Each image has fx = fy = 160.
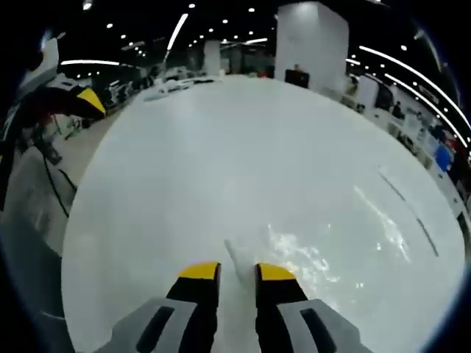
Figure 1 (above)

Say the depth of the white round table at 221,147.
The white round table at 221,147 sits about 0.25 m away.
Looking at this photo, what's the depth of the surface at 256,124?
Its depth is about 0.33 m.
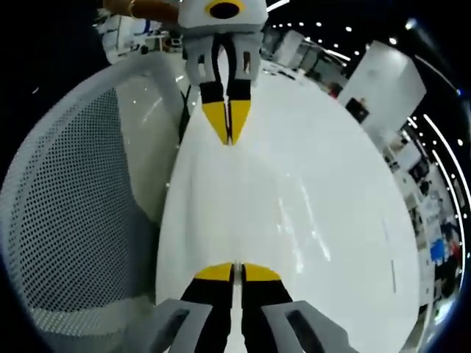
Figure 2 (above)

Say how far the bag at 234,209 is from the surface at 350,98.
Roughly 3.12 m.
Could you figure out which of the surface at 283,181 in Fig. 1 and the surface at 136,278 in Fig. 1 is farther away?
The more distant is the surface at 283,181 in Fig. 1.
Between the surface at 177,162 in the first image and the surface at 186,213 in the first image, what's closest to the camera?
The surface at 186,213 in the first image is the nearer one.
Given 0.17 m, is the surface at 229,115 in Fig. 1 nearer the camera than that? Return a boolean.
False
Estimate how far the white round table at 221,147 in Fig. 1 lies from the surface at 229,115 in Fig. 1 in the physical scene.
approx 0.16 m
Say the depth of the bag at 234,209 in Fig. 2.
It's roughly 0.22 m from the lens.
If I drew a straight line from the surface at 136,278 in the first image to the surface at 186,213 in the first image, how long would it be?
That's roughly 0.09 m.
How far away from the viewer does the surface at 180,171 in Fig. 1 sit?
0.21 m, roughly.
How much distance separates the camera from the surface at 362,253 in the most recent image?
The camera is 0.24 m from the surface at 362,253 in the most recent image.
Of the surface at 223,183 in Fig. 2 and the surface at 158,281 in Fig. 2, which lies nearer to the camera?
Closer: the surface at 158,281 in Fig. 2
